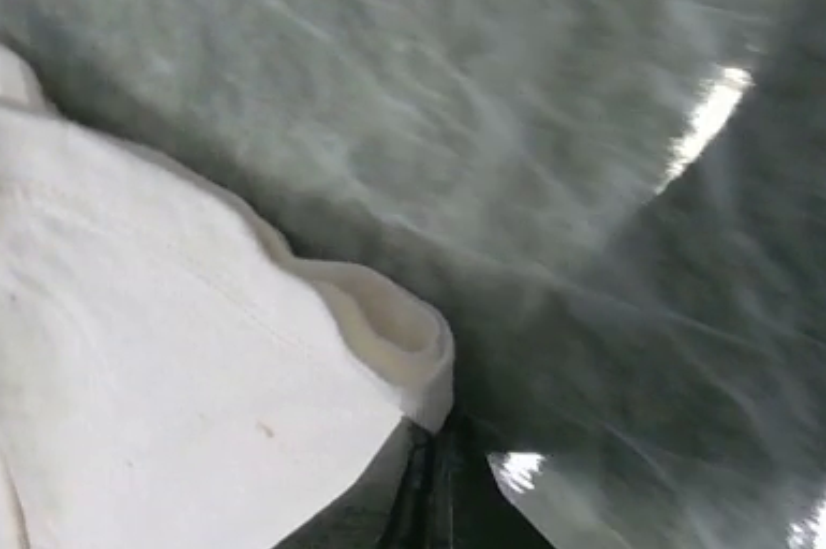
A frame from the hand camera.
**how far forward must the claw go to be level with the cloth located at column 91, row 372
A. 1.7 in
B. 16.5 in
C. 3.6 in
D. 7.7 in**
A

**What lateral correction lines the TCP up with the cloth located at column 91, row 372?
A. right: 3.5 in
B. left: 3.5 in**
B

